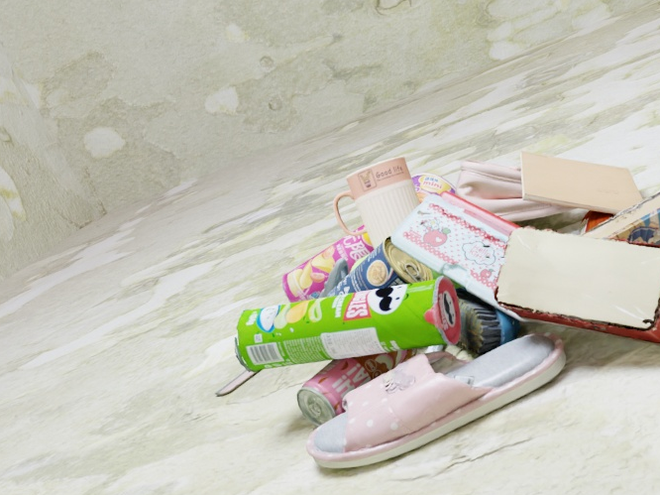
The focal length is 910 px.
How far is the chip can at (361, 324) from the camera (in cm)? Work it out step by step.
Opposite edges: (235, 340), (460, 310)
Actual size across the view ~ 24.0 cm
Apparent size = sqrt((460 - 235)**2 + (340 - 310)**2) = 227 px
Depth = focal length * actual size / apparent size = 910 * 24.0 / 227 = 96.2 cm
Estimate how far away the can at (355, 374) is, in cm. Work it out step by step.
Opposite edges: (315, 425), (410, 350)
Actual size across the view ~ 13.3 cm
Apparent size = sqrt((410 - 315)**2 + (425 - 350)**2) = 121 px
Depth = focal length * actual size / apparent size = 910 * 13.3 / 121 = 100.0 cm
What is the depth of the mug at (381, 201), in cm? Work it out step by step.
Opposite edges: (336, 219), (416, 190)
Actual size across the view ~ 11.4 cm
Apparent size = sqrt((416 - 336)**2 + (219 - 190)**2) = 85 px
Depth = focal length * actual size / apparent size = 910 * 11.4 / 85 = 122.0 cm
